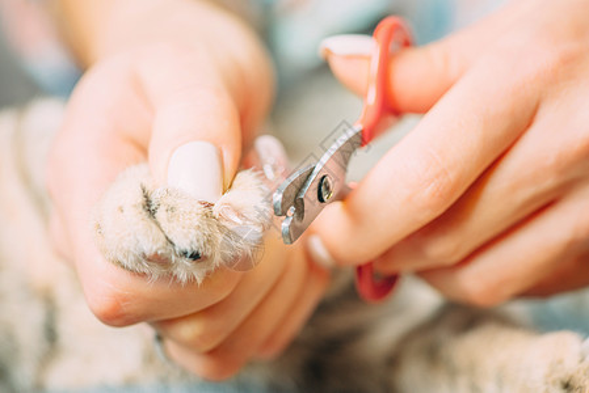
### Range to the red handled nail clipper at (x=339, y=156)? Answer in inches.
About 6.8 inches.

